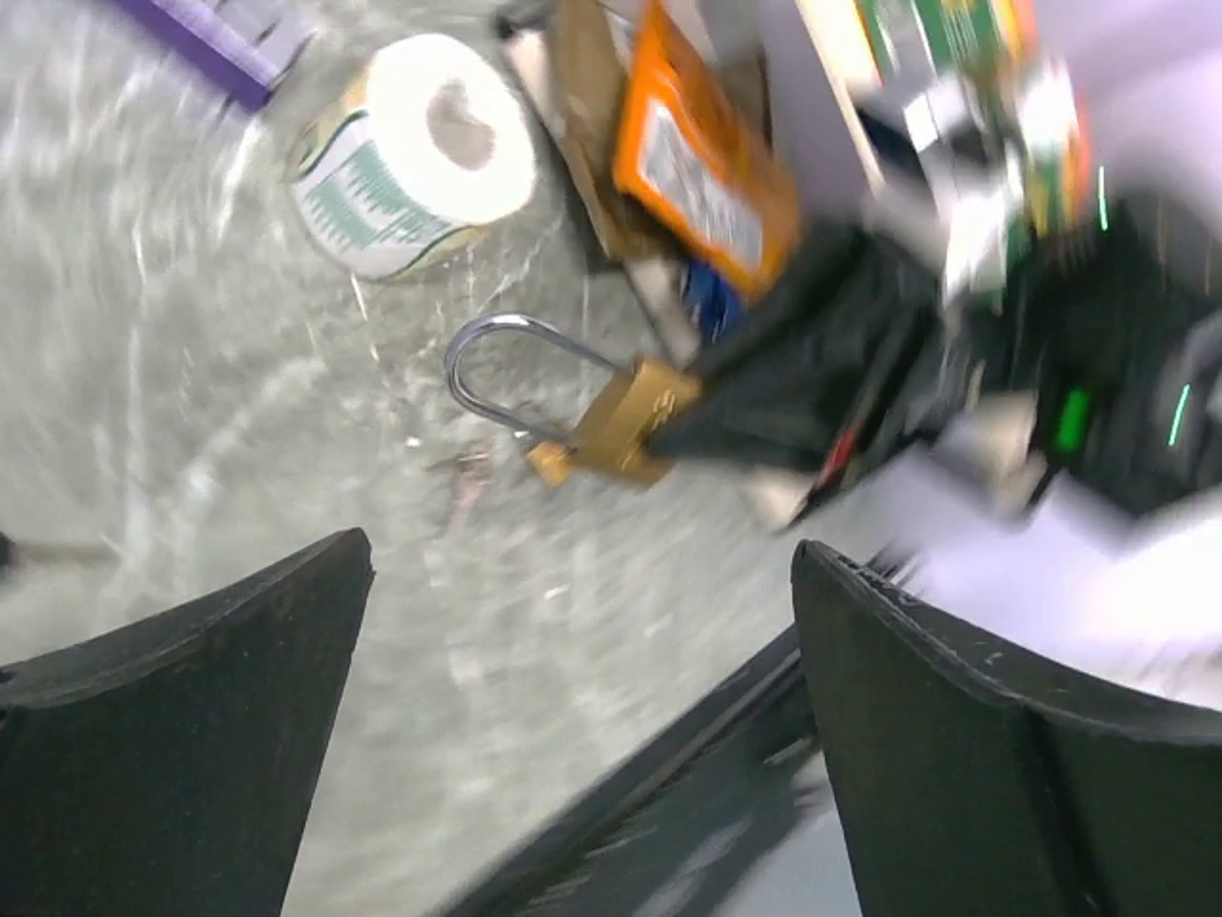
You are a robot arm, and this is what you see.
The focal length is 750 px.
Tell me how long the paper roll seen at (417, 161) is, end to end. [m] 0.134 m.
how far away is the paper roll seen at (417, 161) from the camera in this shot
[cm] 36.0 cm.
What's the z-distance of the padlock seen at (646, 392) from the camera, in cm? 30.0 cm.
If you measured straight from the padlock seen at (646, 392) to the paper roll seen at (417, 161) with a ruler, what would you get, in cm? 17.1 cm.
